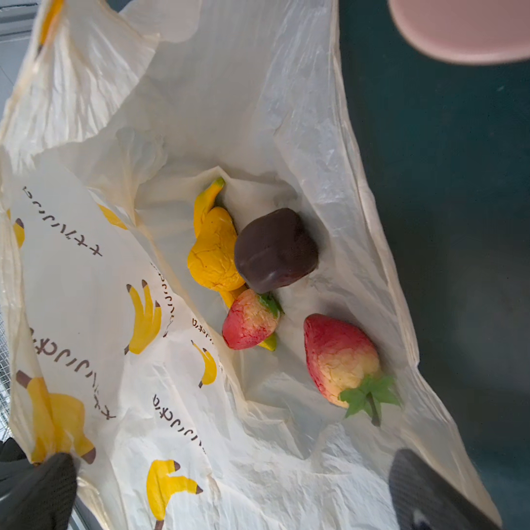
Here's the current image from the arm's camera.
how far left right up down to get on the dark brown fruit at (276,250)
right 0.036 metres and up 0.001 metres
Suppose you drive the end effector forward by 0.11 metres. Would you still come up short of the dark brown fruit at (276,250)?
yes
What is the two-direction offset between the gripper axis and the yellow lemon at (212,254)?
left 0.013 metres and down 0.038 metres
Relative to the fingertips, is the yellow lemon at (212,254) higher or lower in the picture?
higher
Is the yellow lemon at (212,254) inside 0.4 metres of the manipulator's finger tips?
yes
